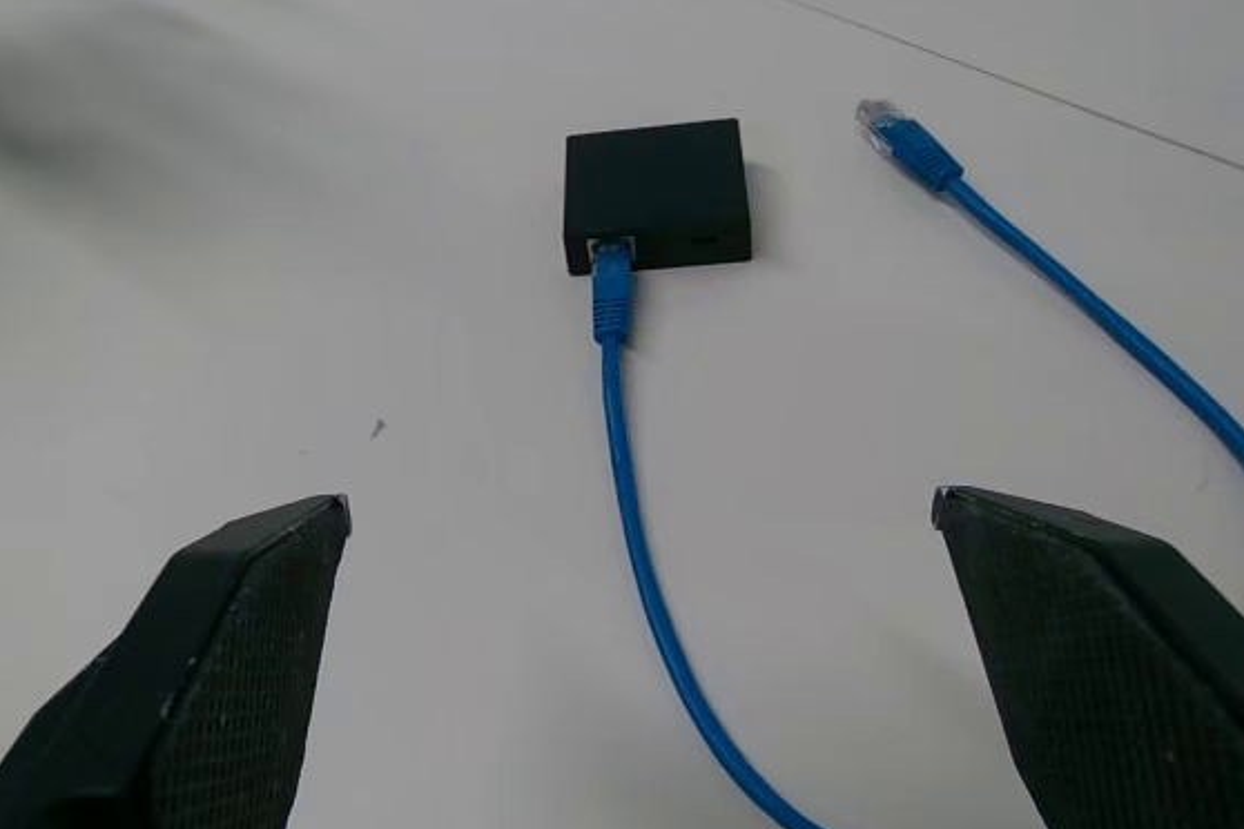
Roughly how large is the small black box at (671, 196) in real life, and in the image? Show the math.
Real size ~ 5.1 cm
Edge pixels: (565, 207), (745, 189)
Apparent size = sqrt((745 - 565)**2 + (207 - 189)**2) = 181 px
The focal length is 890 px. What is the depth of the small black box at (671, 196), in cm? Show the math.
Distance from the camera = focal length * real size / apparent size = 890 * 5.1 / 181 = 25.1 cm
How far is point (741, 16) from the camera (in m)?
0.32
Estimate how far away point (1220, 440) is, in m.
0.20
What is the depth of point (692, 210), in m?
0.25
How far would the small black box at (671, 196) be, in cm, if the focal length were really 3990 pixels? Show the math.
Distance from the camera = focal length * real size / apparent size = 3990 * 5.1 / 181 = 112.4 cm
